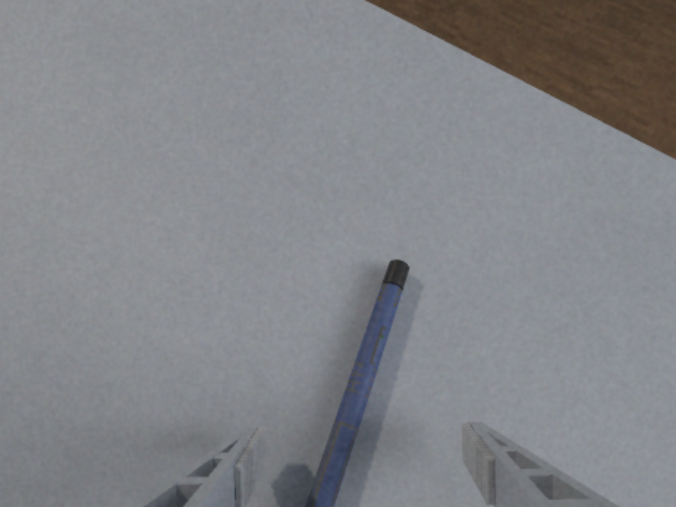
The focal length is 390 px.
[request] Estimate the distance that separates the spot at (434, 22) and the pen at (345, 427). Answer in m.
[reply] 1.642
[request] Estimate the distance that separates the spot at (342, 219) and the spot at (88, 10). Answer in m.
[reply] 0.216
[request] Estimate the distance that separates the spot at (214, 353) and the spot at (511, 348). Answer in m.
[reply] 0.121
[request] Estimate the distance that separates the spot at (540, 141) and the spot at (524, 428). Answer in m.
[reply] 0.151
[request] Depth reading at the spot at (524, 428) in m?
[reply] 0.137
